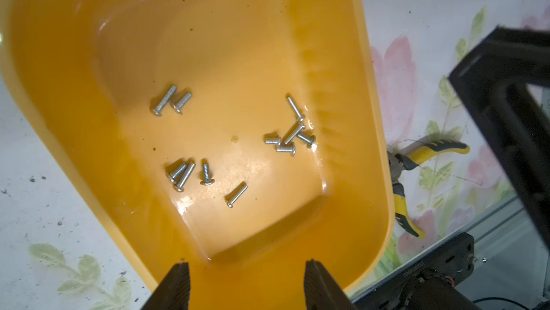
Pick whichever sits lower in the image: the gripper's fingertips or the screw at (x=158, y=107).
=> The gripper's fingertips are lower in the image.
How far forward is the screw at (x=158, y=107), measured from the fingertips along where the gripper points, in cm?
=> Roughly 9.4 centimetres.
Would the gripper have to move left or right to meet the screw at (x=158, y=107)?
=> Left, I think.
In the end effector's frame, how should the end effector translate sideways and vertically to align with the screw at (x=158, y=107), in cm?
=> Shift 6.1 centimetres left and 3.5 centimetres up.
